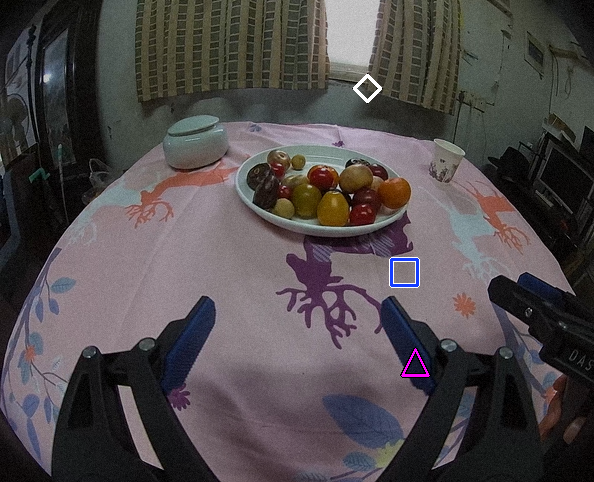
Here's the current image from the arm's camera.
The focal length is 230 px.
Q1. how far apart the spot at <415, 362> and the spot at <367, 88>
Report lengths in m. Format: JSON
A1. {"estimate_m": 0.99}

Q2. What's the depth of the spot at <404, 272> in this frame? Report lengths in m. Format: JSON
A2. {"estimate_m": 0.23}

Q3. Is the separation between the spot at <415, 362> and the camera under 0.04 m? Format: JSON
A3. {"estimate": false}

